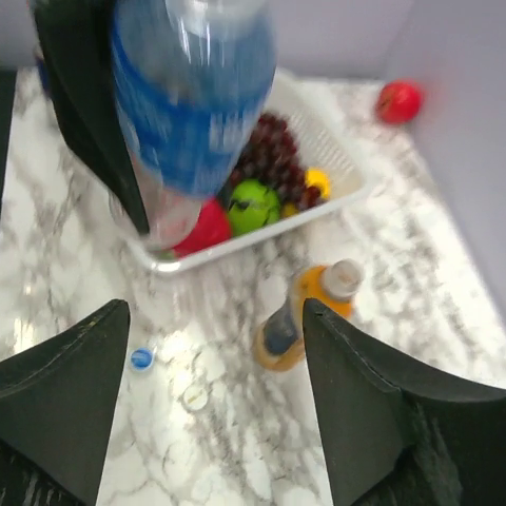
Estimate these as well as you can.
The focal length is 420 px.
Reading this photo left to right like a line of text, which comes first, the bottle at (332,285) or the blue label at (190,144)?
A. the bottle B. the blue label
B. the blue label
If a visual-servo error is the bottle at (332,285)'s pixel position minus the blue label at (190,144)'s, does the x part of that error point left or right?
A. left B. right
B. right
If the two were slid sideways, each keeping its distance from the camera, until they overlapped in the picture, which of the blue label at (190,144) or the bottle at (332,285) would be partly hidden?
A. the blue label B. the bottle
B. the bottle
